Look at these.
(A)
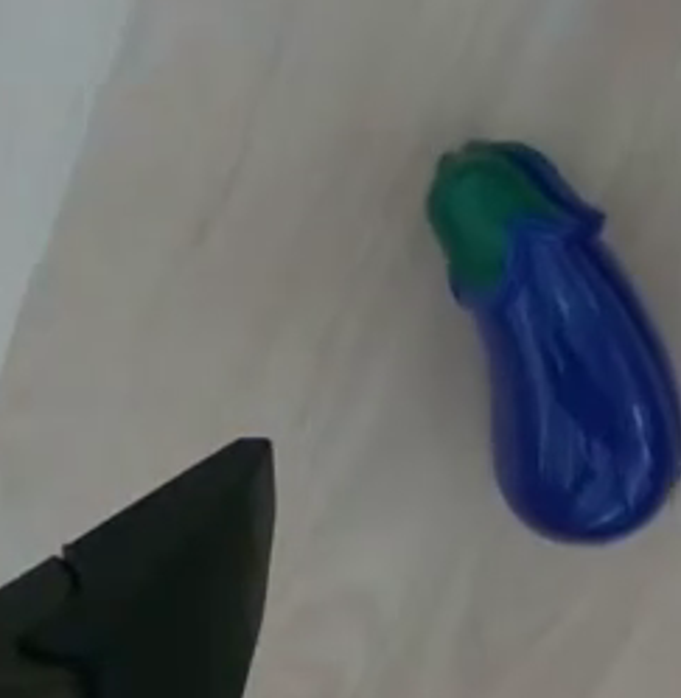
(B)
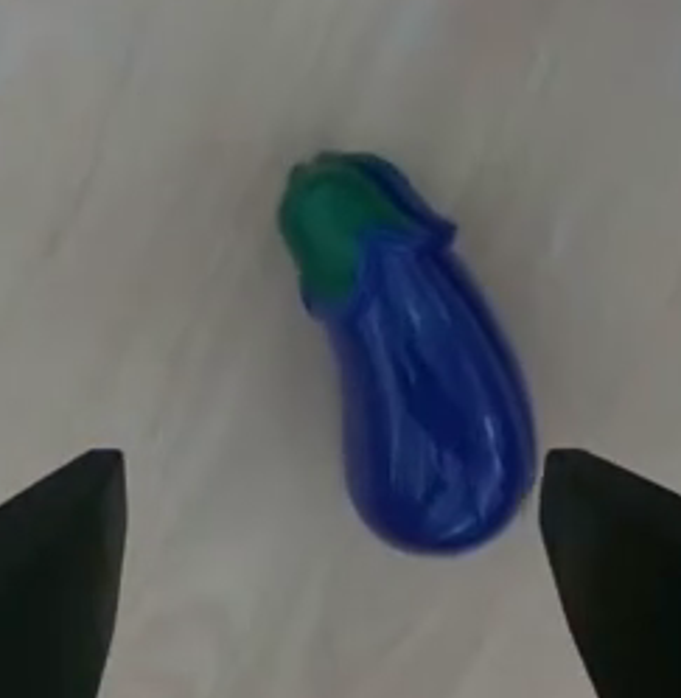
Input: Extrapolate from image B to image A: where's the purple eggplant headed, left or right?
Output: right
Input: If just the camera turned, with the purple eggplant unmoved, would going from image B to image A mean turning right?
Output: no
